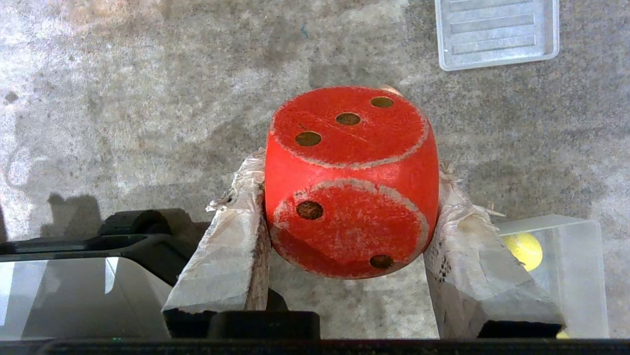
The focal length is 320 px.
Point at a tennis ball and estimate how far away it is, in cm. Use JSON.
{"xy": [524, 249], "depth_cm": 49.6}
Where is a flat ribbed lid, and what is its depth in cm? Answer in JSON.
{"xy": [497, 31], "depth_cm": 51.0}
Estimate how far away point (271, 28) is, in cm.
53.6
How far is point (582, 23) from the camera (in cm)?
50.4
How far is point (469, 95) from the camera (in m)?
0.53
